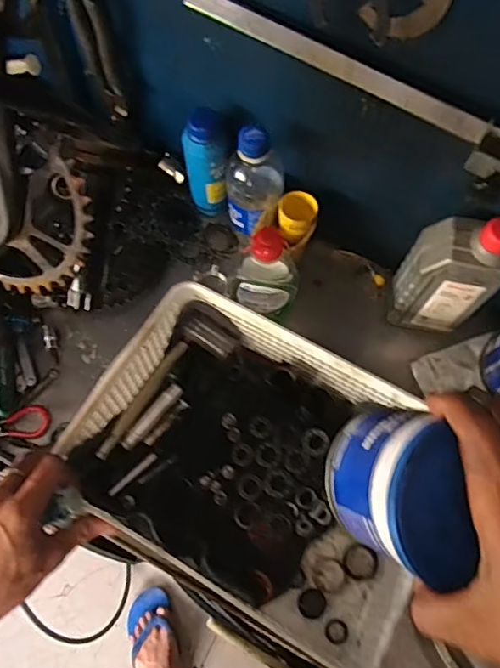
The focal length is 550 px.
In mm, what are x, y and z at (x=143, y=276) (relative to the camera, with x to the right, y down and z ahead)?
(-127, -68, 653)

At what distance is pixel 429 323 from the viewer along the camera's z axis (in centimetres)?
62.0

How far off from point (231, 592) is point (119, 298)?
34.1 centimetres

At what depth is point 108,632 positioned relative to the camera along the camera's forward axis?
4.048 feet

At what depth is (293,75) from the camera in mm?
516

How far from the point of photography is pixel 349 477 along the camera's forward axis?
14.36 inches

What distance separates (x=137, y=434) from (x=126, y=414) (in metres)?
0.03

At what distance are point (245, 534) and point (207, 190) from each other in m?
0.38

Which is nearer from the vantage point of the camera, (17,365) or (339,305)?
(17,365)

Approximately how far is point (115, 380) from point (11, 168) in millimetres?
238

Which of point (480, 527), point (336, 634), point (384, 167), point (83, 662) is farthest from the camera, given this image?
point (83, 662)

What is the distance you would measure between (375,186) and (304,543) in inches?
14.76

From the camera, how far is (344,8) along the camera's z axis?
0.42m

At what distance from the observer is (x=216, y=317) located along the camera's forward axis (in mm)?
589

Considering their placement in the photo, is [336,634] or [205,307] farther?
[205,307]

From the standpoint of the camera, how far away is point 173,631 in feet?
4.08

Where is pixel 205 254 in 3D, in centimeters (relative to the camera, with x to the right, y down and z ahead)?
(-5.5, -9.7, 67.2)

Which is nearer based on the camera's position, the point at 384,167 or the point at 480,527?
the point at 480,527

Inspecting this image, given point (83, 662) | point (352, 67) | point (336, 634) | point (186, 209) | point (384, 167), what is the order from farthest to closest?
point (83, 662)
point (186, 209)
point (384, 167)
point (336, 634)
point (352, 67)

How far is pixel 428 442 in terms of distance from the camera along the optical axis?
0.32 m

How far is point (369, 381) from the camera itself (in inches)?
21.54

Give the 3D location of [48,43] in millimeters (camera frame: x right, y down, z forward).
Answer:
(-223, -321, 612)

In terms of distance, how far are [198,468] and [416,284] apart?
29.2 centimetres
